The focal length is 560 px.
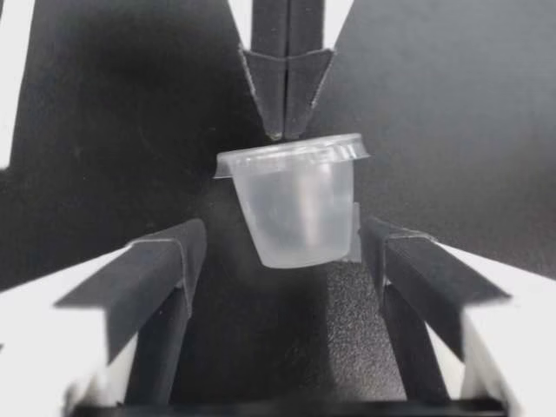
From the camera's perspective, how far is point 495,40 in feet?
0.744

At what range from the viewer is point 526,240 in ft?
0.665

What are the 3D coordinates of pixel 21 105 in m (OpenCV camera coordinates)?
(-0.084, -0.031, 0.169)

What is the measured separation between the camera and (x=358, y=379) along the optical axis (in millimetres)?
172

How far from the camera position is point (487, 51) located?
224mm

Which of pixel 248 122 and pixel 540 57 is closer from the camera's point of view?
pixel 248 122

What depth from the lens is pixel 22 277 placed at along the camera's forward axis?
155 mm

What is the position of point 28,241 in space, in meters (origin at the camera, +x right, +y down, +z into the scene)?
(-0.076, 0.010, 0.158)

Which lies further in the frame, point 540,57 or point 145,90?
point 540,57

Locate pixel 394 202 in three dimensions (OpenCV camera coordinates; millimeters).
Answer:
(35, -1, 193)

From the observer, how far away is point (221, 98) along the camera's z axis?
187mm

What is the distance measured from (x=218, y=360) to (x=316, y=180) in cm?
6.1

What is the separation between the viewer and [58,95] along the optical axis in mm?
173

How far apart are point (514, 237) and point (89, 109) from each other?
15.3 cm

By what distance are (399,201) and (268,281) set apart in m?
0.055

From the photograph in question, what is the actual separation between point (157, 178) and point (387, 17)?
11.1 cm

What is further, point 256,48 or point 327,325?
point 327,325

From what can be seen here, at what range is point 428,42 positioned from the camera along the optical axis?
21.7 cm

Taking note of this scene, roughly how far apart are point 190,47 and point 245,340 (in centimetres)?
10.0

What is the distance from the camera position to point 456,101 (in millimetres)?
213

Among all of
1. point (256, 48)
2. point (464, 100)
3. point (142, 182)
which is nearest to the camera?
point (256, 48)

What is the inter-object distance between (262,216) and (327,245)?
0.86 inches

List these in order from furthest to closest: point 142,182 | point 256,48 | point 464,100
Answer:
point 464,100 → point 142,182 → point 256,48
